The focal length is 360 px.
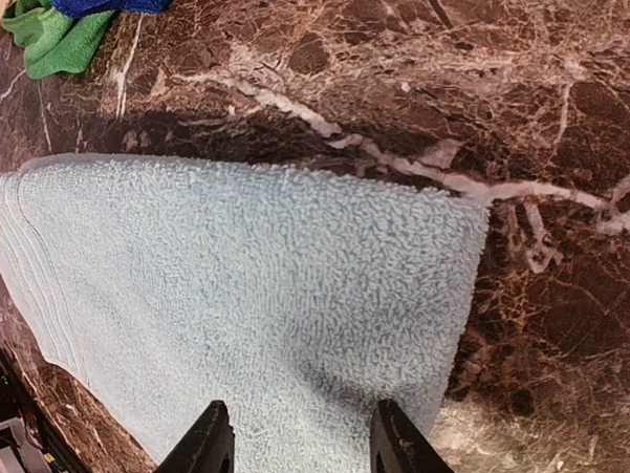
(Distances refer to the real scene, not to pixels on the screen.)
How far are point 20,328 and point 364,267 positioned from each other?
437 mm

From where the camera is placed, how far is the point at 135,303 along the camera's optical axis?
5.83 inches

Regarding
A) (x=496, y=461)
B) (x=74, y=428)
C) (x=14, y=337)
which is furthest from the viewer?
(x=14, y=337)

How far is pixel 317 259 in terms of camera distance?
98mm

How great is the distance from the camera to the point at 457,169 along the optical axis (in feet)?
0.33

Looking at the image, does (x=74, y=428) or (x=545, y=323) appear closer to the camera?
(x=545, y=323)

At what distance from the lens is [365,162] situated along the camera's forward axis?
11.4 cm

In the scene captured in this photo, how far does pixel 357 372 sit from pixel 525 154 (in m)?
0.08

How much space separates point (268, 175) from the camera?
0.332ft

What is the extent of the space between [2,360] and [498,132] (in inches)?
26.02

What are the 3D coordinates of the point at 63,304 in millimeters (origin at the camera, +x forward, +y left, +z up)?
(187, 159, -44)

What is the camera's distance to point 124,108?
17.2 cm

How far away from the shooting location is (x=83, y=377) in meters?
0.21

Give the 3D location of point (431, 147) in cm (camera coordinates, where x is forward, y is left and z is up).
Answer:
(10.3, -3.6, 2.7)

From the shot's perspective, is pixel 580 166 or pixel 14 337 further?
pixel 14 337

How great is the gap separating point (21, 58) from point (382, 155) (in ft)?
1.39

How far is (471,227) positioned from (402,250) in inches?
0.71

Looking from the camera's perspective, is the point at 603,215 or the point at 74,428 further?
the point at 74,428

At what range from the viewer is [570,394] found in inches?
3.43

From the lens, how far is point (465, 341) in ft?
0.34

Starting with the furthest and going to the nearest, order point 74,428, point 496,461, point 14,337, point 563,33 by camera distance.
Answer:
point 14,337, point 74,428, point 496,461, point 563,33

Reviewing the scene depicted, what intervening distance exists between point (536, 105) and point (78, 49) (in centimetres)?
24.3

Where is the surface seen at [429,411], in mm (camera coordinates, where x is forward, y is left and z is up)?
(93, -34, -51)
